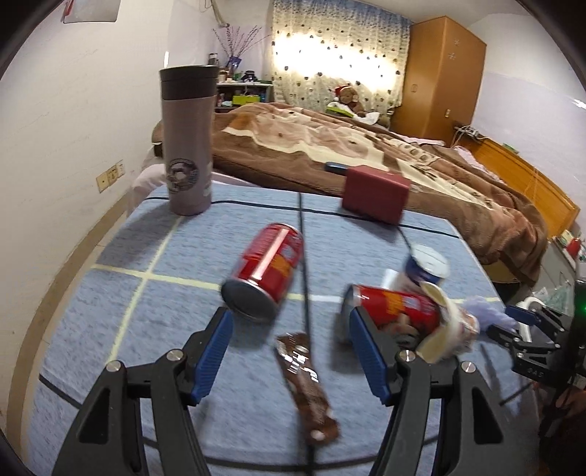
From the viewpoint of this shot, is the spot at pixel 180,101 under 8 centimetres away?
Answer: no
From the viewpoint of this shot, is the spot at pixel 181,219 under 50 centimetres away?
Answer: yes
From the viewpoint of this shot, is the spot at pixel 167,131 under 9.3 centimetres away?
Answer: no
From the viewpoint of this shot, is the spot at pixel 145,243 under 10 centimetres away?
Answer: no
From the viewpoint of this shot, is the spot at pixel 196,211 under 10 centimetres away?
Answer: no
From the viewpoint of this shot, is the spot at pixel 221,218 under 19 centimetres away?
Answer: no
